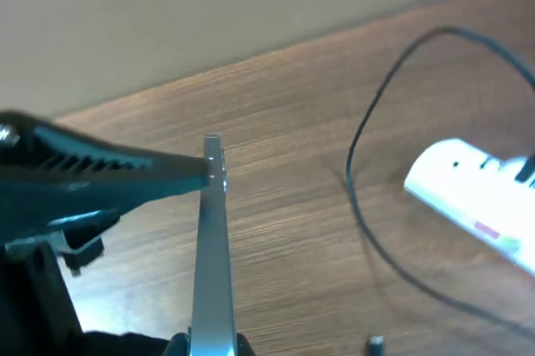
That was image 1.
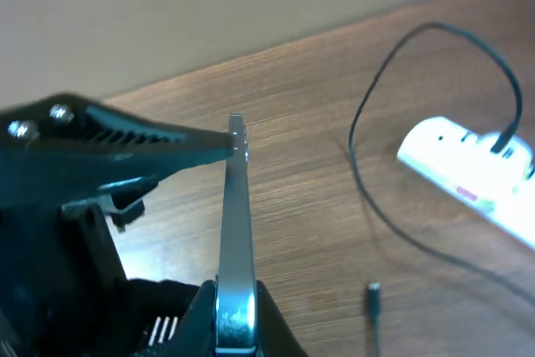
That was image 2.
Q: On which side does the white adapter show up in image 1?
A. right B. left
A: A
